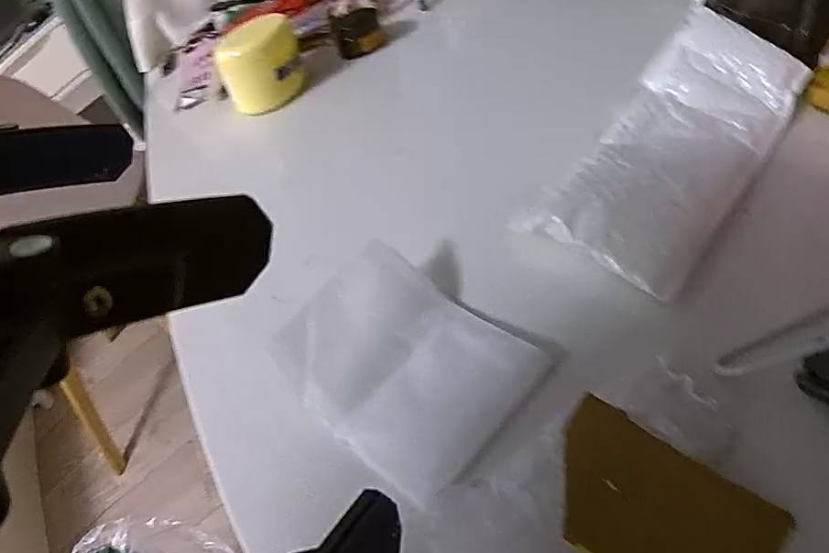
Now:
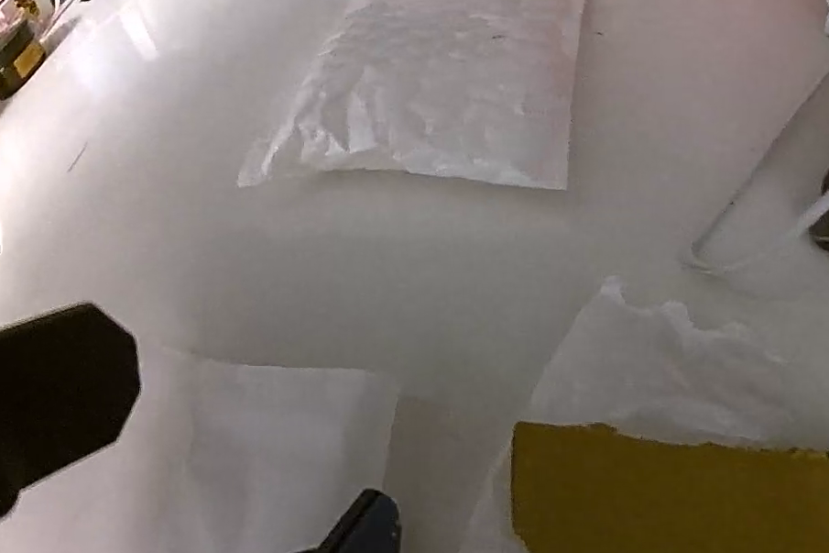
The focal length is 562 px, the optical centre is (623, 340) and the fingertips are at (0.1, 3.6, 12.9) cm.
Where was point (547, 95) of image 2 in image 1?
[684, 248]
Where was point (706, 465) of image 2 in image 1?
[660, 450]
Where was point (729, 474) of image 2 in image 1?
[664, 457]
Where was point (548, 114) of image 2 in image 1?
[680, 259]
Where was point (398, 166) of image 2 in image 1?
[592, 256]
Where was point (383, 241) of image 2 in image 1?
[570, 291]
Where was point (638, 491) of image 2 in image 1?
[620, 440]
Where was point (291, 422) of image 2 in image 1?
[492, 352]
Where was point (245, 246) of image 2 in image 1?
[501, 259]
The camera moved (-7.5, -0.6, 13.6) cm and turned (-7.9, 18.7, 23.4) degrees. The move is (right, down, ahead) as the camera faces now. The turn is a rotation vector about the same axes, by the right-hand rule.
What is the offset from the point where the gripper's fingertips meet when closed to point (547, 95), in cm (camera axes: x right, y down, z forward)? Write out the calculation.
In image 1: (684, 248)
Lens distortion: large, but it mostly cancels out here
Corrected for the turn = (684, 248) rotated by (7.9, -18.7, -23.4) degrees = (441, 184)
Parallax in x = 441 - 547 = -106 px
Pixels from centre = 441 - 623 = -182 px
Depth = (focal length * move right - pixels from centre * move ahead) / parallax = (562 * (-7.5) - (-182) * 13.6) / (-106) = (-4215 - (-2475.2)) / (-106) = -1739.8 / (-106) = 16.4 cm
Right of the camera ~ -2.4 cm
Down from the camera ~ -7.7 cm
Offset = (right, down, depth) - fingertips = (-2.4, -7.7, 16.4) - (0.1, 3.6, 12.9) = (-2.5, -11.3, 3.5) cm
Between the fingers? no
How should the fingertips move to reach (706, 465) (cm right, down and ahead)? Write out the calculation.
In image 1: (660, 450)
Lens distortion: small
Corrected for the turn = (660, 450) rotated by (7.9, -18.7, -23.4) degrees = (505, 388)
Parallax in x = 505 - 706 = -201 px
Pixels from centre = 505 - 623 = -118 px
Depth = (focal length * move right - pixels from centre * move ahead) / parallax = (562 * (-7.5) - (-118) * 13.6) / (-201) = (-4215 - (-1604.8)) / (-201) = -2610.2 / (-201) = 13.0 cm
Right of the camera = (x - centre x) * depth / focal length = (706 - 623) * 13.0 / 562 = 1.9 cm
Down from the camera = (y - centre y) * depth / focal length = (465 - 340) * 13.0 / 562 = 2.9 cm
Offset = (right, down, depth) - fingertips = (1.9, 2.9, 13.0) - (0.1, 3.6, 12.9) = (1.8, -0.7, 0.1) cm
Between the fingers? yes
